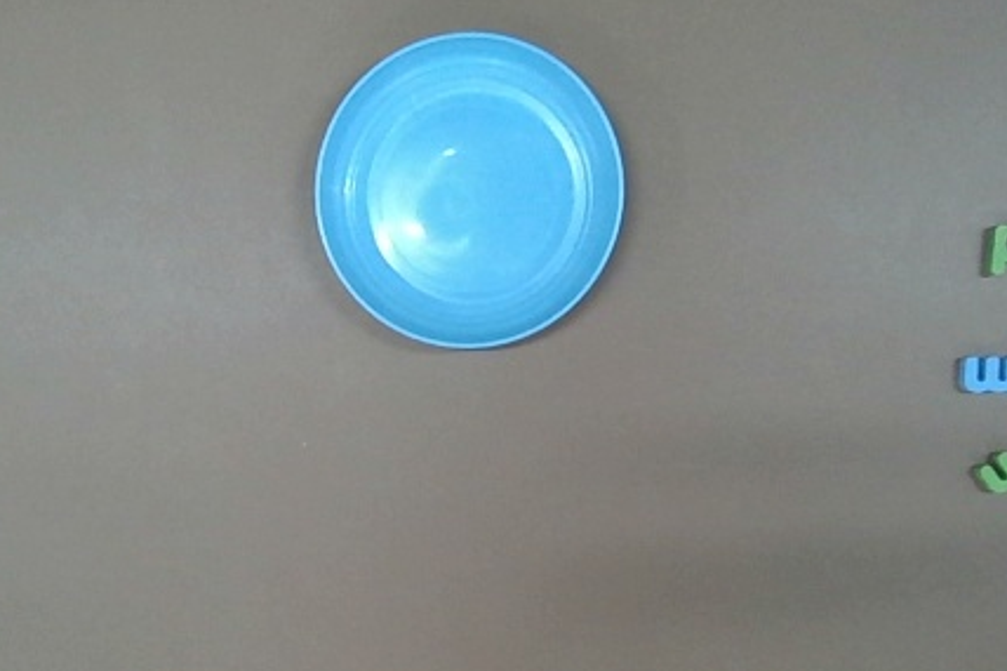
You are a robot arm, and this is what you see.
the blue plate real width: 20.2 centimeters
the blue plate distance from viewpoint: 60.4 centimeters
